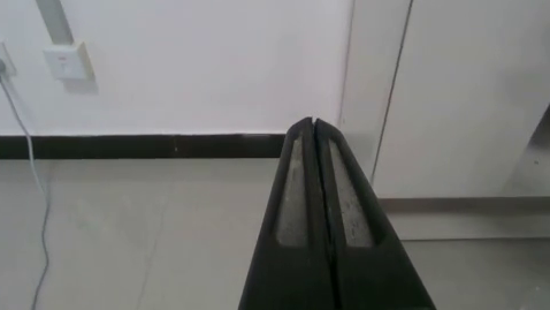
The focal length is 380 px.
Q: What's the spatial distance between pixel <190, 308> and pixel <184, 285>?
(1) 5.1 centimetres
(2) 8.3 centimetres
(3) 3.2 centimetres
(4) 2.0 centimetres
A: (1) 5.1 centimetres
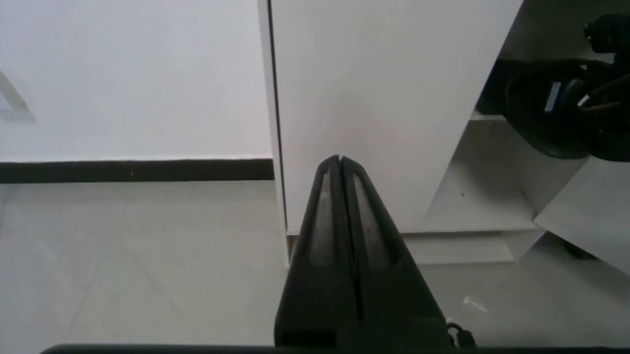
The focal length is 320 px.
Q: What's the spatial distance between pixel <414, 29> and pixel <362, 149>?
(1) 9.1 centimetres
(2) 17.3 centimetres
A: (2) 17.3 centimetres
